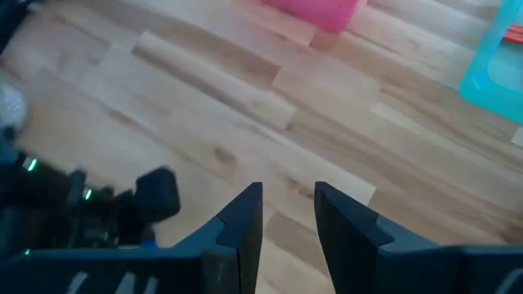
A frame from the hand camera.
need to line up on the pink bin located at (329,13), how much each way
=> 80 mm to the right and 104 mm up
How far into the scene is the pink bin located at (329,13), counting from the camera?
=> roughly 384 mm
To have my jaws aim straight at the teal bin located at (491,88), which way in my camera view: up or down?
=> up
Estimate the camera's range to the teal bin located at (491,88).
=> roughly 290 mm
